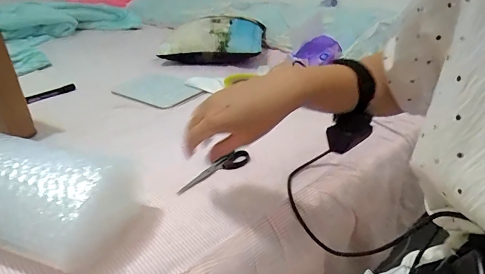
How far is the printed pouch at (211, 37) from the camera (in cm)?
102.2
